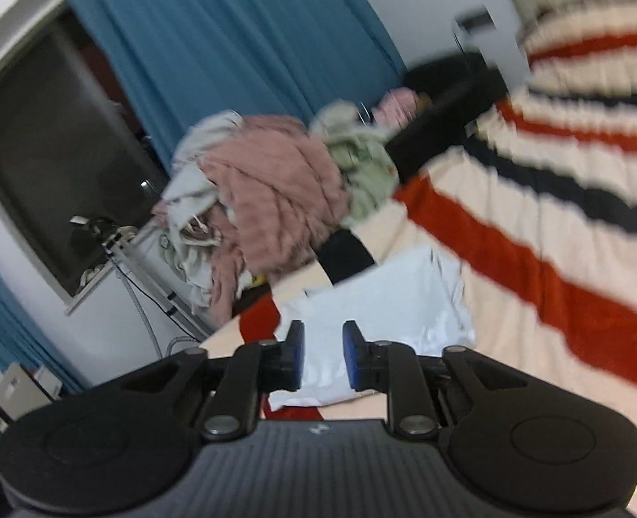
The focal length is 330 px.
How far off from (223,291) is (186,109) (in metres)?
0.928

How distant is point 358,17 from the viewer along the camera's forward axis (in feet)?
5.126

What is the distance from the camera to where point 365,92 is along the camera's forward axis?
1.703 metres

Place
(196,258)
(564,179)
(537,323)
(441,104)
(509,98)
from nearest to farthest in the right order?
(537,323), (564,179), (509,98), (441,104), (196,258)

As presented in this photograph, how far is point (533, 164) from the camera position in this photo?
52.6cm

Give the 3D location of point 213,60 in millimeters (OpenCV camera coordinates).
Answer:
(-536, -998, 1411)

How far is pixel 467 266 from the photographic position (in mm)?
466

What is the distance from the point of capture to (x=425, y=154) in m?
1.128

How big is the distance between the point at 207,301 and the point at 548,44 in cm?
152.7

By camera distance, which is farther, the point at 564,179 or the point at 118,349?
the point at 118,349

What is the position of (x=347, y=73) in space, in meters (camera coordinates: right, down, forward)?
(0.158, -1.023, 1.635)

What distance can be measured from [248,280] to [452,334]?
0.936 m

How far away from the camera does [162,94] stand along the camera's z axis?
4.476ft

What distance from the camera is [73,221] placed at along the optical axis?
47.09 inches

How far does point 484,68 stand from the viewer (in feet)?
3.908

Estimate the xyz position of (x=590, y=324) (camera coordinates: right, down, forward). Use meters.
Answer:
(0.302, 0.075, 0.275)

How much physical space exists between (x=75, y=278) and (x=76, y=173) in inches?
24.16

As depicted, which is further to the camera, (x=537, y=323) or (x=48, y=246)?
(x=48, y=246)

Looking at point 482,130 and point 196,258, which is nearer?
point 482,130

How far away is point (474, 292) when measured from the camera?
0.426 metres

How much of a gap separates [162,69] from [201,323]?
4.262 ft

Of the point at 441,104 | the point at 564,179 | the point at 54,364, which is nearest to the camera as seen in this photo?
the point at 564,179

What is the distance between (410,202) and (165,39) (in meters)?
1.514
